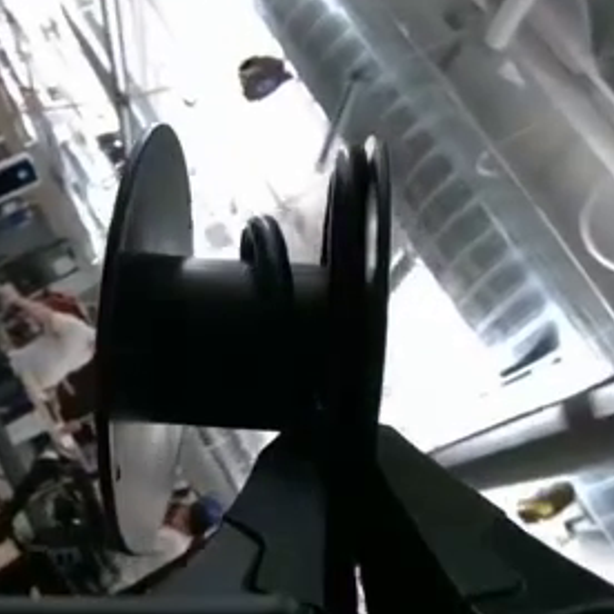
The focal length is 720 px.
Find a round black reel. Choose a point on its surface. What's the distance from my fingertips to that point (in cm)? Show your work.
Where the fingertips would meet: at (329, 459), depth ≈ 11.0 cm
Round black reel: at (241, 345), depth ≈ 10.7 cm
Forward = object depth − fingertip depth = 10.7 − 11.0 = -0.3 cm
Right of the fingertips ≈ -1.3 cm
Down from the fingertips ≈ -1.7 cm
Straight-line distance = √(forward² + right² + down²) = √((-0.3)² + (-1.3)² + (-1.7)²) = 2.2 cm
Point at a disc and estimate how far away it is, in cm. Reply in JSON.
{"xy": [147, 441], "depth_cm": 12.4}
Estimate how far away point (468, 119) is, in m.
2.889
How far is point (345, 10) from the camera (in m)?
3.062
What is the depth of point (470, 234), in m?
2.870
